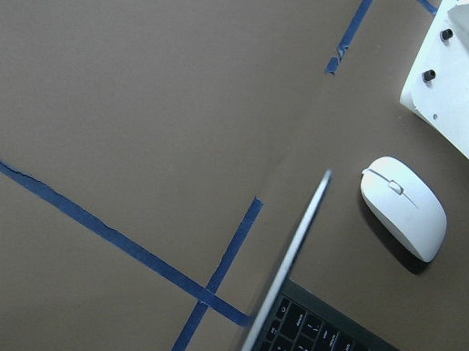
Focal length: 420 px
Please, the length of the mouse? Reply in plain English.
=> I'd guess 10.7 centimeters.
